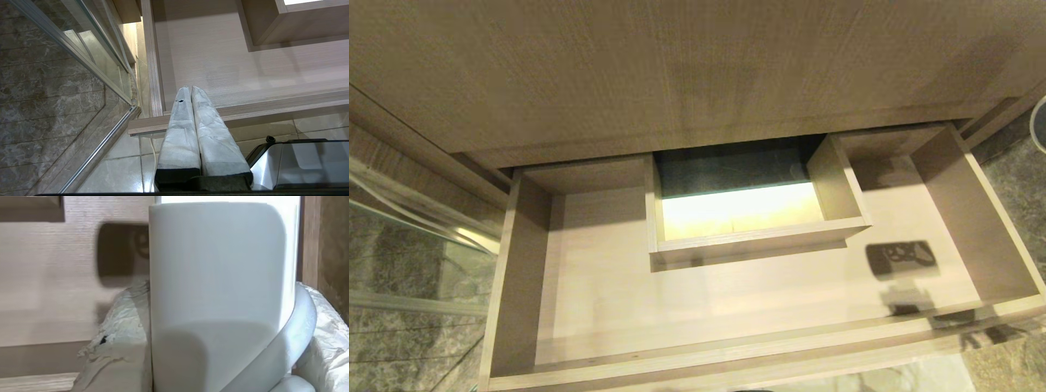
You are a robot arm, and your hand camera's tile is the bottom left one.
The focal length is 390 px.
What's the depth of point <14, 367> in this frame? -> about 15.7 inches
What's the camera's distance to point <25, 224>? -> about 18.2 inches
How far is point <333, 259> from me, looking through this camera? -> about 21.8 inches
what depth is point <8, 327> at -> about 18.5 inches
From point <92, 289>, how far is point <14, 367>? -> about 5.2 inches
